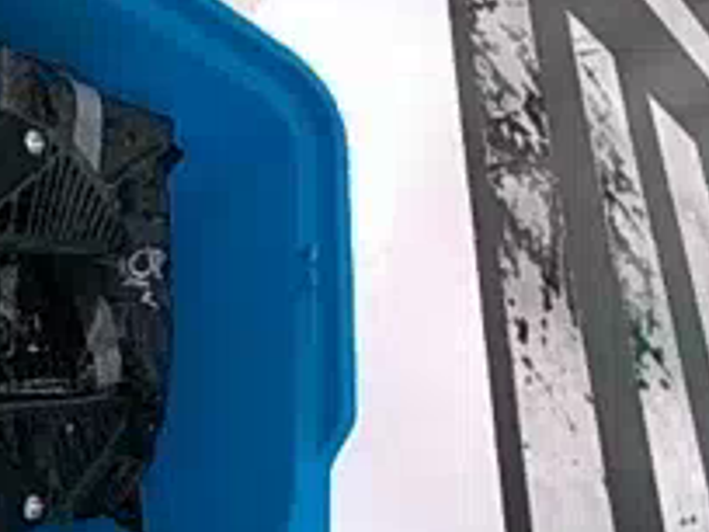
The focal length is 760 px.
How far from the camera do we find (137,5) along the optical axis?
0.200 metres

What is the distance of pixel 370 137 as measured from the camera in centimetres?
37.1

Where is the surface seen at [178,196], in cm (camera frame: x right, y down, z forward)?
(-5.6, -2.2, 24.6)

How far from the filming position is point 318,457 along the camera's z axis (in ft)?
0.631

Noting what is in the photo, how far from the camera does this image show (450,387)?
34.0 cm

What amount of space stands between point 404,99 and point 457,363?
14.6 cm

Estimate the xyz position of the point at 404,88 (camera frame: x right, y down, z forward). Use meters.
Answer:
(0.027, -0.094, 0.411)

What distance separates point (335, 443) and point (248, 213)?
7.9cm

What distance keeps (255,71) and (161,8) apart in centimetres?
3.1

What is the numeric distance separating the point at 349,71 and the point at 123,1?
0.193 metres

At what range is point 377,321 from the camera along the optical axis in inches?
12.65

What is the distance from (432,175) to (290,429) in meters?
0.227

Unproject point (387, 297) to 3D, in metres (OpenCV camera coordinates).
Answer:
(0.015, 0.014, 0.333)

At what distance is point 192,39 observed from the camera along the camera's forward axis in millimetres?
210

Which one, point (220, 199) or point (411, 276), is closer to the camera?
point (220, 199)

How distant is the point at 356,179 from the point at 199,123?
0.421ft

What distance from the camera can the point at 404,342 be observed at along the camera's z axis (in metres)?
0.330

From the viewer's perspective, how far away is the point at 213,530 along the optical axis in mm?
194

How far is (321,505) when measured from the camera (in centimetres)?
18.9
